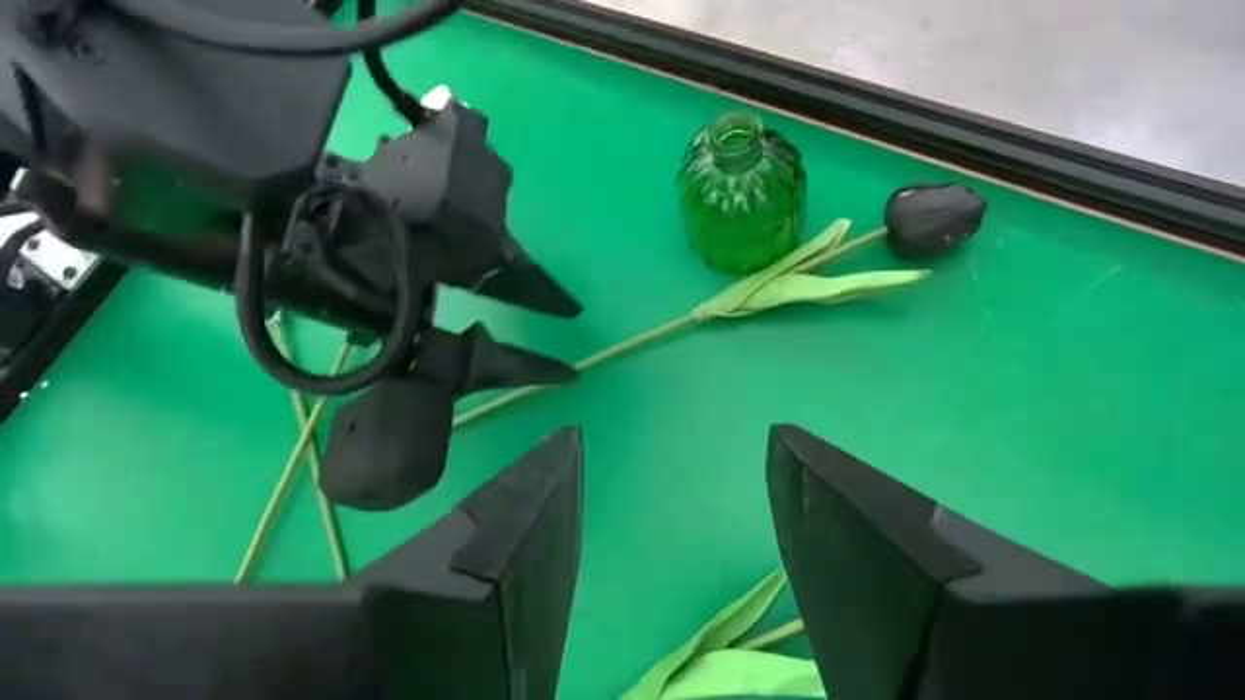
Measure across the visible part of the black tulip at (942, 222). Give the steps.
Physical size ≈ 4.5 cm
Endpoints: (884, 222), (981, 222)
Apparent size = 981 − 884 = 97 px
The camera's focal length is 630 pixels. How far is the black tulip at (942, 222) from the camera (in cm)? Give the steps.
Distance = focal length × physical size / apparent size = 630 × 4.5 / 97 = 29.2 cm
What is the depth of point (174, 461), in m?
0.41
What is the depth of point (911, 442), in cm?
30.0
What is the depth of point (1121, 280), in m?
0.30
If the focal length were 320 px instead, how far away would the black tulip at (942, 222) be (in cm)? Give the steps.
Distance = focal length × physical size / apparent size = 320 × 4.5 / 97 = 14.8 cm
